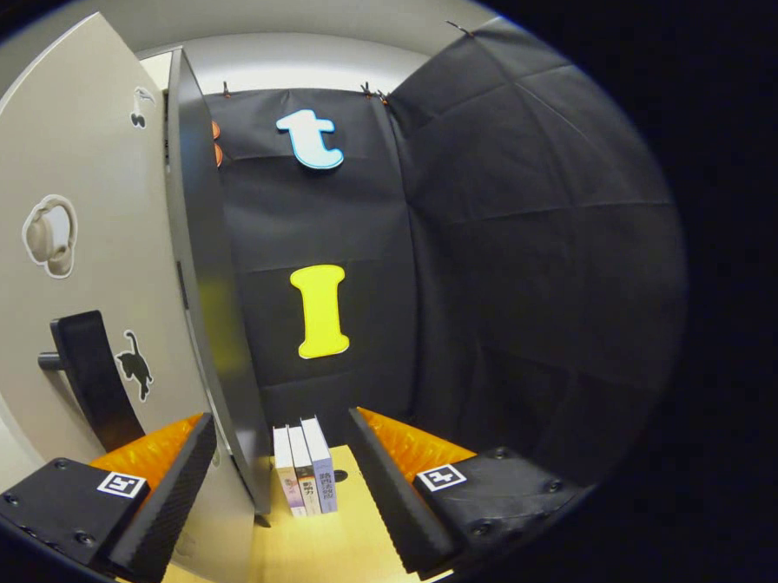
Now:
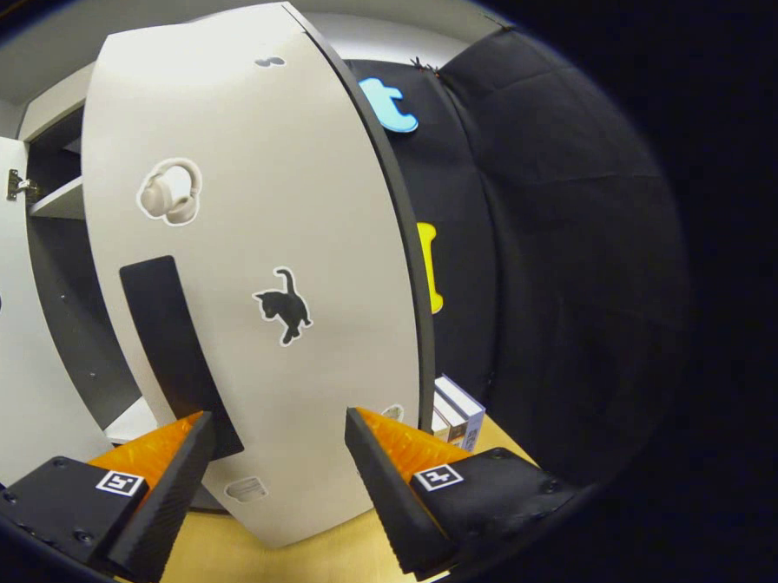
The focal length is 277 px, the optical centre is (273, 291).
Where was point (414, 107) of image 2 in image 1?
[346, 139]
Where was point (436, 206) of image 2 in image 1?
[349, 246]
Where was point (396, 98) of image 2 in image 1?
[326, 131]
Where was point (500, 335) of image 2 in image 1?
[421, 376]
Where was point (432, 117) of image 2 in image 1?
[364, 150]
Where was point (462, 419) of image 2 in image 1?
[308, 461]
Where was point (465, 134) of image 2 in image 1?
[401, 169]
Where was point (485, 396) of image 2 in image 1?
hidden
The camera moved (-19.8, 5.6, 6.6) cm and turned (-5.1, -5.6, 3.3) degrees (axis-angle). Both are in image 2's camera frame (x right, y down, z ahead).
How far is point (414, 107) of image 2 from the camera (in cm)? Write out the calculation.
Same point in image 1: (346, 139)
Lens distortion: too large to triangulate
Estimated depth ~ 66.8 cm
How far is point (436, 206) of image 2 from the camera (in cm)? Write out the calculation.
Same point in image 1: (349, 246)
Lens distortion: too large to triangulate
Estimated depth ~ 70.1 cm
